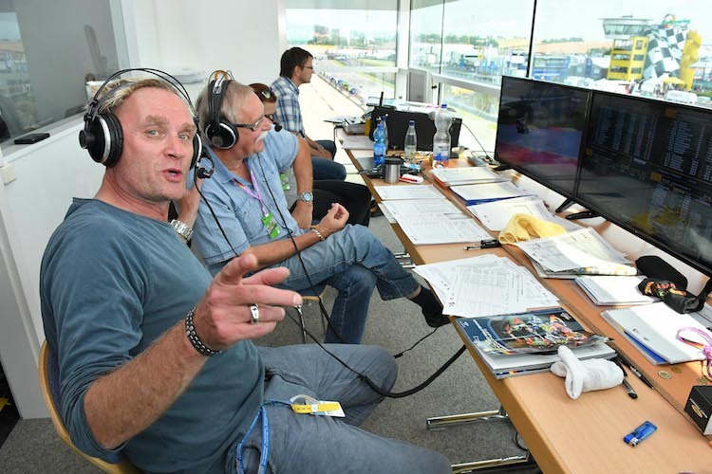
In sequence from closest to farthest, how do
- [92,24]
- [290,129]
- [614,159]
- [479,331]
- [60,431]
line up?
[60,431], [479,331], [614,159], [92,24], [290,129]

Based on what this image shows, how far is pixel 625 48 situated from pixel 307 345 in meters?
2.08

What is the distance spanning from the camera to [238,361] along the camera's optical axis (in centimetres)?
102

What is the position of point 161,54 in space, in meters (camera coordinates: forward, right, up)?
(4.07, -1.67, 1.57)

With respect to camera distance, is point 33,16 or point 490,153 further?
point 490,153

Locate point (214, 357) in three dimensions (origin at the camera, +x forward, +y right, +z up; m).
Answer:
(0.97, -0.29, -0.25)

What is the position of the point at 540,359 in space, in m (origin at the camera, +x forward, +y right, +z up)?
(0.97, 0.38, -0.25)

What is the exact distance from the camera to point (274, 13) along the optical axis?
415 cm

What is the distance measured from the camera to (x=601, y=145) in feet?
5.37

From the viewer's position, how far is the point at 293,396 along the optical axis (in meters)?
1.14

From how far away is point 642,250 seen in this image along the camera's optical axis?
150 centimetres

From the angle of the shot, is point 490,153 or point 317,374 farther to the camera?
point 490,153

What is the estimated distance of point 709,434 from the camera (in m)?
0.80

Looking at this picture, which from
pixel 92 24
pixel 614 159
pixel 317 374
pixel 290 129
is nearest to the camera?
pixel 317 374

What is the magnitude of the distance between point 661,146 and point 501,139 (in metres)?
0.99

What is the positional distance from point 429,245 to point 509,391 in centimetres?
70

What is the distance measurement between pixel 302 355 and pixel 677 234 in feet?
3.64

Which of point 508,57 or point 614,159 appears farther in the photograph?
point 508,57

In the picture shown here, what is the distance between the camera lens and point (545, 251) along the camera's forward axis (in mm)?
1439

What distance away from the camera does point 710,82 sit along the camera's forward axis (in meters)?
1.90

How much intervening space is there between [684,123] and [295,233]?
1.36 metres

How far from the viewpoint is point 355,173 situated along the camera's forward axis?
16.3ft

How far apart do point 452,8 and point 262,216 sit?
3.36 meters
